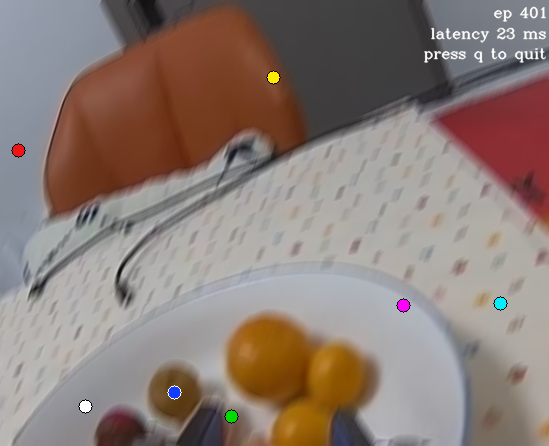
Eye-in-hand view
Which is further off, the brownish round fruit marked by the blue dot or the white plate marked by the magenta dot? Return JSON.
{"value": "brownish round fruit"}
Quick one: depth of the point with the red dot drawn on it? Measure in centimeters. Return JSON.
{"value_cm": 168.2}
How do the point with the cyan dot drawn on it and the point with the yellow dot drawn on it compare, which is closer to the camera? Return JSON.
{"value": "point with the cyan dot drawn on it"}
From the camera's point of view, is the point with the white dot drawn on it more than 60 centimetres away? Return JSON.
{"value": false}
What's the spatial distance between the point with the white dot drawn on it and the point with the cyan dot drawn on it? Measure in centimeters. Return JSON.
{"value_cm": 20.5}
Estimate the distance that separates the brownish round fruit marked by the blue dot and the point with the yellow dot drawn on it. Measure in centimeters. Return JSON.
{"value_cm": 58.3}
